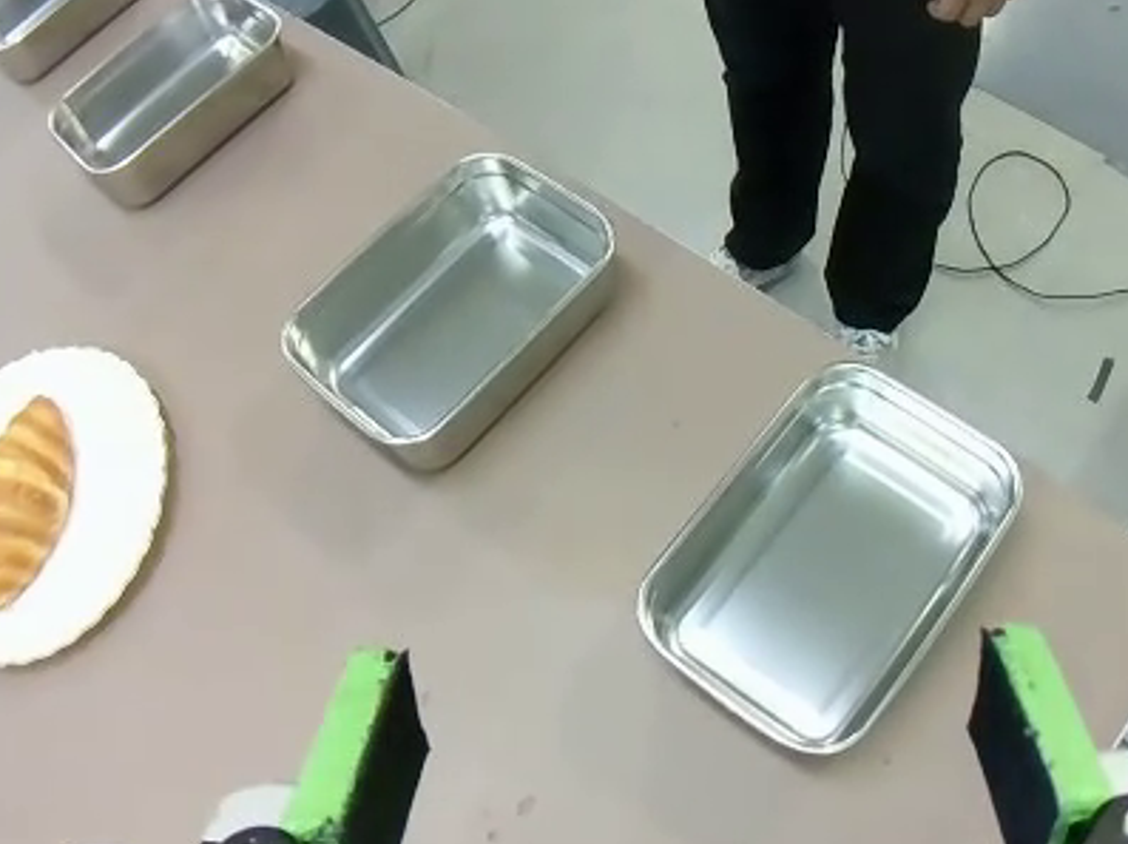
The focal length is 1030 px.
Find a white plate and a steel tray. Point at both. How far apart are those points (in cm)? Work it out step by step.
White plate: pixel (103, 396), depth ≈ 62.0 cm
Steel tray: pixel (816, 575), depth ≈ 53.9 cm
Difference across the image ≈ 46.2 cm
Depth difference = 62.0 − 53.9 = 8.1 cm
Straight-line distance = √(difference across the image² + depth difference²) = √(46.2² + 8.1²) = 46.9 cm
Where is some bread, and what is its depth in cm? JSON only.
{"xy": [21, 490], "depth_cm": 55.5}
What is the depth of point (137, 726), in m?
0.522
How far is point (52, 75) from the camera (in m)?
0.812
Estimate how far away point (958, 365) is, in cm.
161.0
